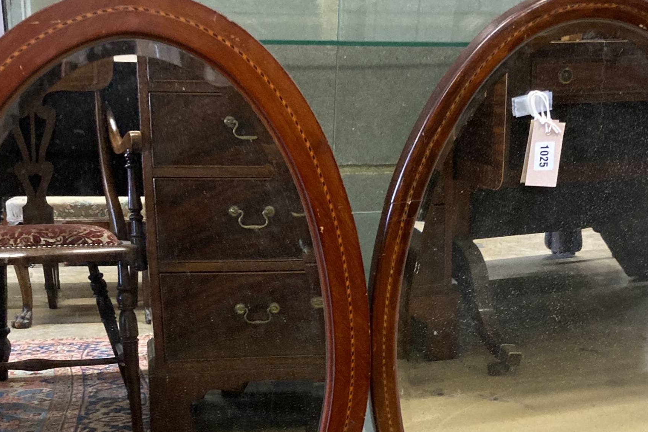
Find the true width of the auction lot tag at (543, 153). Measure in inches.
1.7 inches
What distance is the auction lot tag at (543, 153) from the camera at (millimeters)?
1325 millimeters
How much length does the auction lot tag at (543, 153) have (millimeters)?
84 millimeters
